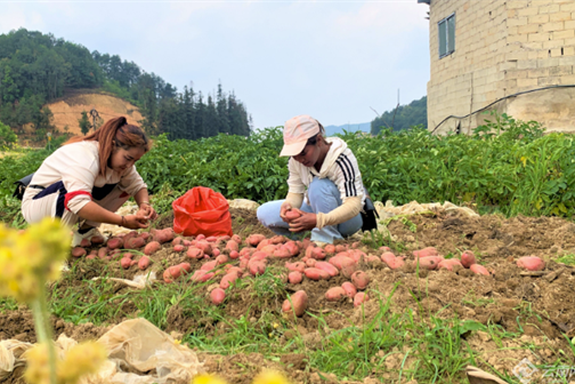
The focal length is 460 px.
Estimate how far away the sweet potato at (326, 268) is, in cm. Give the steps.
Edges: (316, 261), (338, 274)
True span ≈ 12.8 cm
Span in the image = √((338 − 316)² + (274 − 261)²) = 26 px
Depth = focal length × true span ÷ span in the image = 460 × 12.8 ÷ 26 = 226.5 cm
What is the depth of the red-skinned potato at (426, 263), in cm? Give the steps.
Edges: (412, 261), (440, 261)
True span ≈ 13.5 cm
Span in the image = 440 − 412 = 28 px
Depth = focal length × true span ÷ span in the image = 460 × 13.5 ÷ 28 = 221.8 cm
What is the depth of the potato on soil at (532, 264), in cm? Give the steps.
Edges: (516, 263), (545, 263)
True span ≈ 13.9 cm
Span in the image = 545 − 516 = 29 px
Depth = focal length × true span ÷ span in the image = 460 × 13.9 ÷ 29 = 220.5 cm
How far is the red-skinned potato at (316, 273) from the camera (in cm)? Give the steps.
Edges: (303, 270), (329, 277)
True span ≈ 13.4 cm
Span in the image = √((329 − 303)² + (277 − 270)²) = 27 px
Depth = focal length × true span ÷ span in the image = 460 × 13.4 ÷ 27 = 228.3 cm
